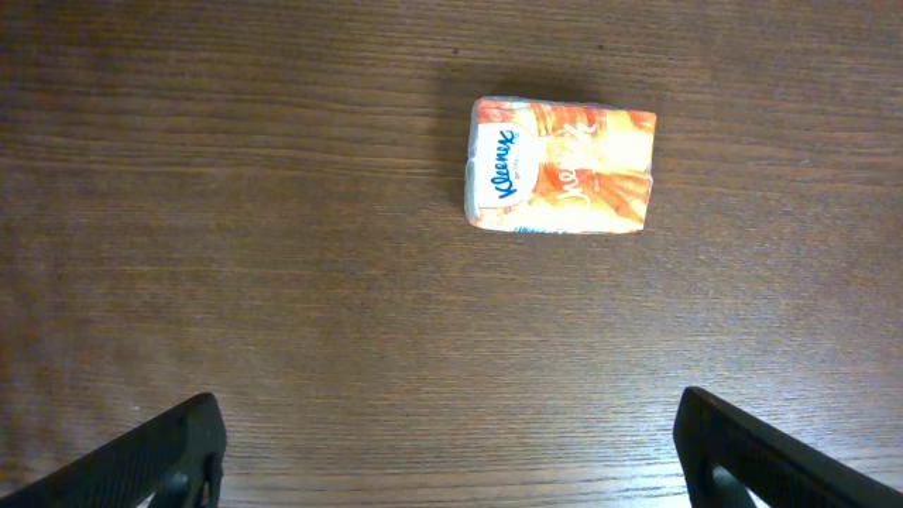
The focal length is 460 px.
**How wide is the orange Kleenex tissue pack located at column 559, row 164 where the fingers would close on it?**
2.0 in.

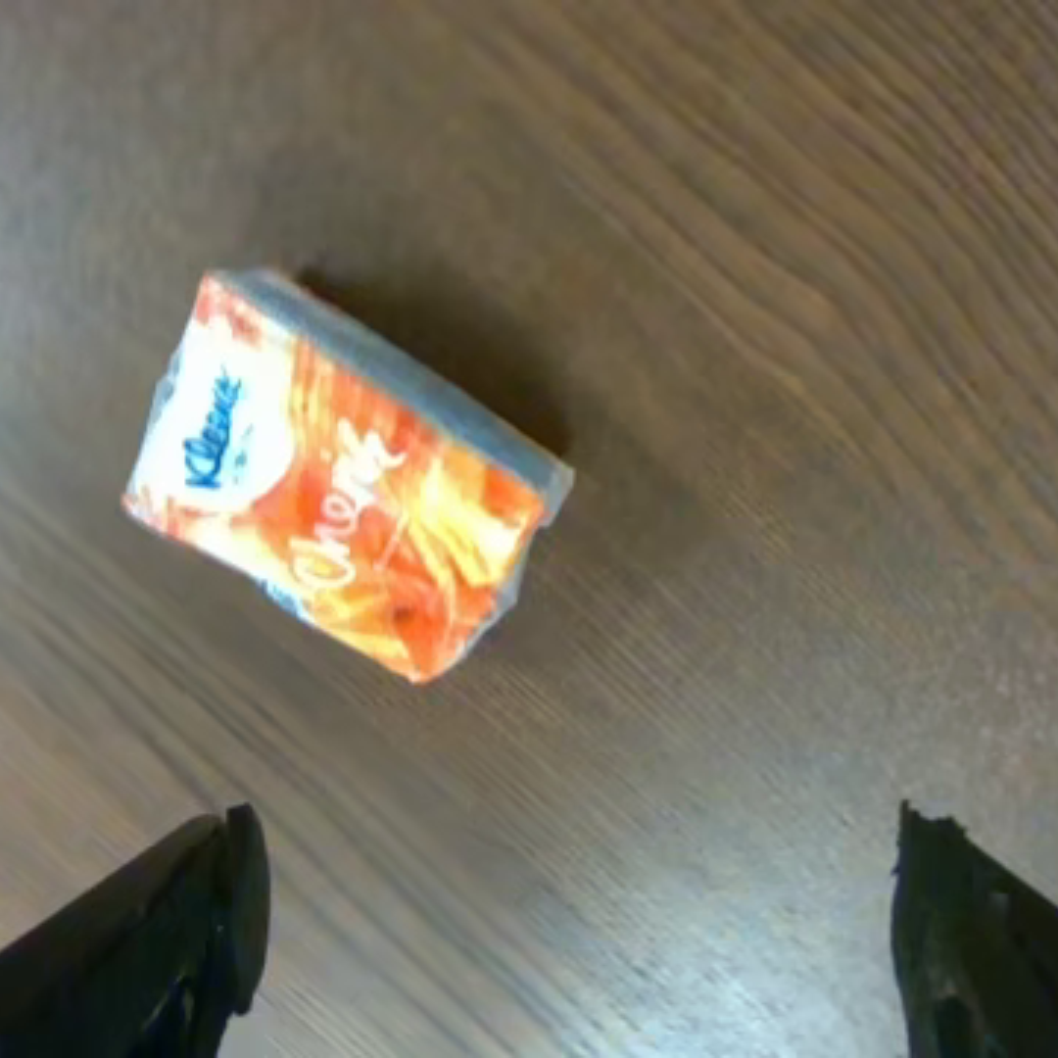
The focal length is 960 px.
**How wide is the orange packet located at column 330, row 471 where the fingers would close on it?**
2.1 in.

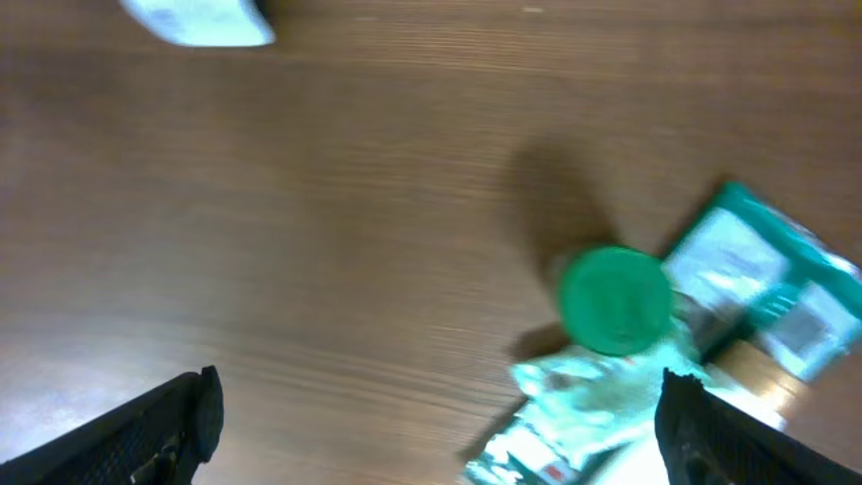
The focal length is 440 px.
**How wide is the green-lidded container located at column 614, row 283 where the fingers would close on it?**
2.5 in.

